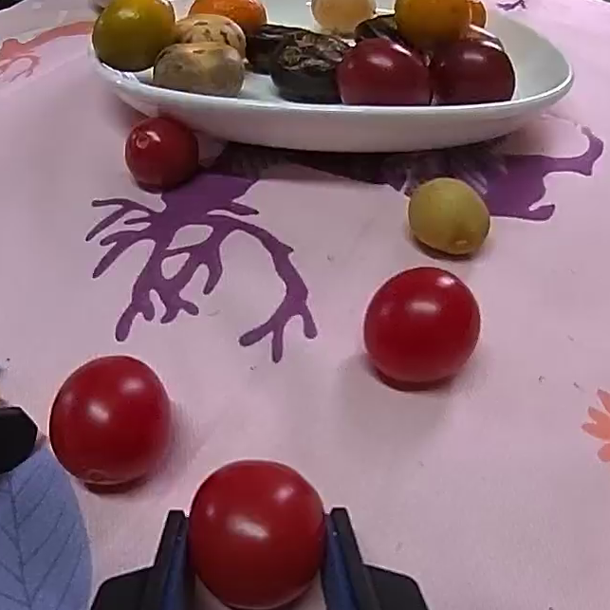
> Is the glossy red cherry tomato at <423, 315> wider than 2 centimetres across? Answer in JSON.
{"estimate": true}
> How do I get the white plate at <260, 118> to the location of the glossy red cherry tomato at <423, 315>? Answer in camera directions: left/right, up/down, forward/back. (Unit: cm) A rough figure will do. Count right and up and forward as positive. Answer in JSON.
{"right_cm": 4, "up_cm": -8, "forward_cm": -5}
